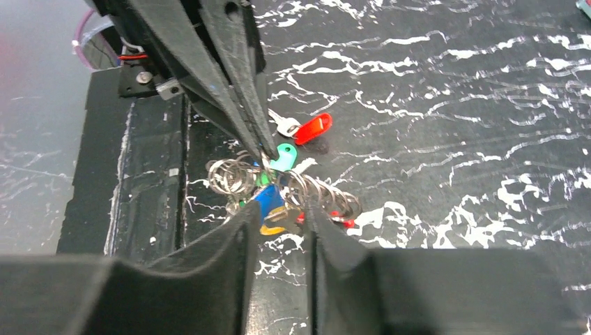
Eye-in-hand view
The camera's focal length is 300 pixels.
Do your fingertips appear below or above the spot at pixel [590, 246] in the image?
above
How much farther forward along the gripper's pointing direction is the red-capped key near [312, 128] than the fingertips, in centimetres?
15.3 cm
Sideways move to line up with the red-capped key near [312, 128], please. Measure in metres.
right 0.027 m
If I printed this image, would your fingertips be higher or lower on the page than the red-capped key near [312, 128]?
lower
